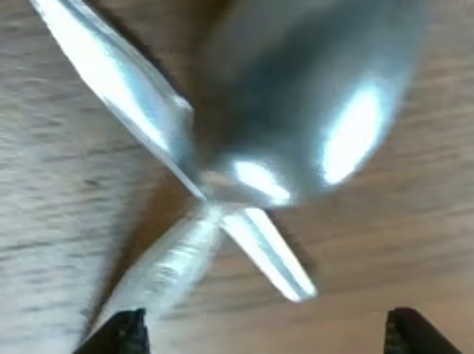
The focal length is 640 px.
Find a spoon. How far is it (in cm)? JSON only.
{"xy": [311, 50], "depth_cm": 8.6}
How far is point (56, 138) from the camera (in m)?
0.105
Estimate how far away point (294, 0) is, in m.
0.085
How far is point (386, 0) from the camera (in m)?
0.086
